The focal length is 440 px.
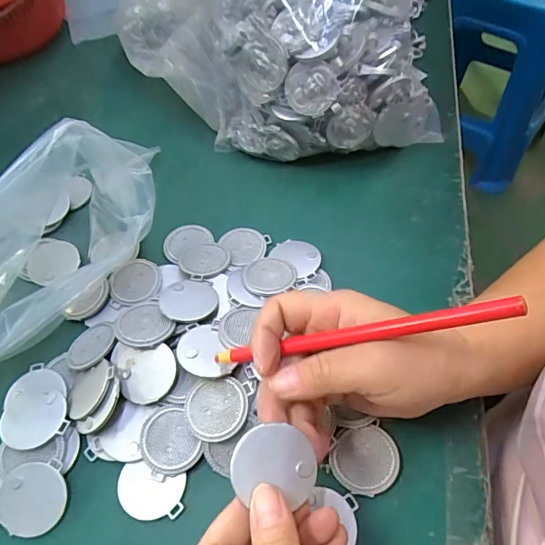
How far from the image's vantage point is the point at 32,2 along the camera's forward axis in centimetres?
49.8

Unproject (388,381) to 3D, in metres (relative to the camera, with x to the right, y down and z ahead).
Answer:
(0.056, 0.052, 0.210)

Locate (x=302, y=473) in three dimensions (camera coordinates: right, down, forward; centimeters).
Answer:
(1.4, 9.6, 20.9)

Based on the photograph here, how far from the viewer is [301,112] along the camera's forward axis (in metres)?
0.34

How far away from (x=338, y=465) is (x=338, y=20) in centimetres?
30.3

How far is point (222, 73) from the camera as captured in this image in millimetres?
469

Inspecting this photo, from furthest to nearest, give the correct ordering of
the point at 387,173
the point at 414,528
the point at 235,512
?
the point at 387,173 → the point at 414,528 → the point at 235,512

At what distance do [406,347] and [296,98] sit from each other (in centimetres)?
21.5

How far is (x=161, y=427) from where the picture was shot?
27.6 centimetres

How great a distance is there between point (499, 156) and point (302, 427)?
3.976 ft

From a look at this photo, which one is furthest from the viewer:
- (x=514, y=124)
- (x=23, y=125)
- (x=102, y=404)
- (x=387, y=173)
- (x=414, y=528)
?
(x=514, y=124)

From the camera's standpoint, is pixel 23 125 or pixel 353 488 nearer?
pixel 353 488

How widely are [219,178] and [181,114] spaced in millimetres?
93

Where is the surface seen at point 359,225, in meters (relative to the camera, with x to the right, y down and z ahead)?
(0.072, -0.039, 0.365)

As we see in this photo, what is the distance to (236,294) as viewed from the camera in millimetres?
317

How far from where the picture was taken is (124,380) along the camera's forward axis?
0.29m

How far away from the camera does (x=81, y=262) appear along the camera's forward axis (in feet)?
1.18

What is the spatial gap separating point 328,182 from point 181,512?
27.6cm

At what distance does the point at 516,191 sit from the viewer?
1236mm

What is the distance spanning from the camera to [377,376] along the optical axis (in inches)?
8.29

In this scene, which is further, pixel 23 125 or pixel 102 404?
pixel 23 125

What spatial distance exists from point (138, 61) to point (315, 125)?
0.794ft

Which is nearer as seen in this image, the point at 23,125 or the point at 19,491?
the point at 19,491
